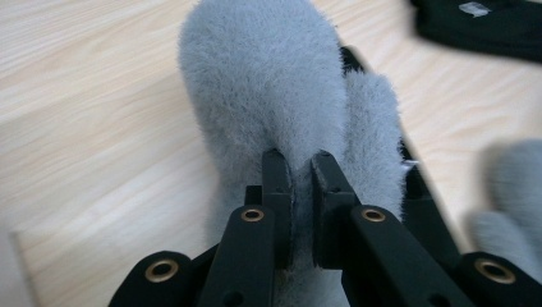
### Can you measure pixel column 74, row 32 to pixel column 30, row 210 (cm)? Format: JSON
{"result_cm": 15.2}

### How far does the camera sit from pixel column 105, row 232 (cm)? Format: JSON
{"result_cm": 17.1}

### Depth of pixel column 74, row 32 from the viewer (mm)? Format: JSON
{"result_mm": 233}

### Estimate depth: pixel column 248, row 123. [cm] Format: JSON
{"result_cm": 12.0}

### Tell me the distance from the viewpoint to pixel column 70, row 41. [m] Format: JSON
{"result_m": 0.229}

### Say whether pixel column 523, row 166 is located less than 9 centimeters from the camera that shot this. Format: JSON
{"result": false}

